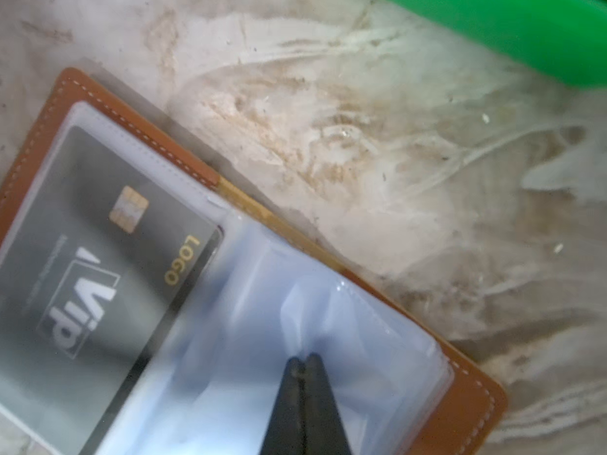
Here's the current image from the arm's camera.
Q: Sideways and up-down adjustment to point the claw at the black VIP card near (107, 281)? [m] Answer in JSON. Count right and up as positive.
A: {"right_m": -0.059, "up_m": 0.022}
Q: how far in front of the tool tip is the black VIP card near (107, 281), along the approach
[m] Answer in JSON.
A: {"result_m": 0.012}
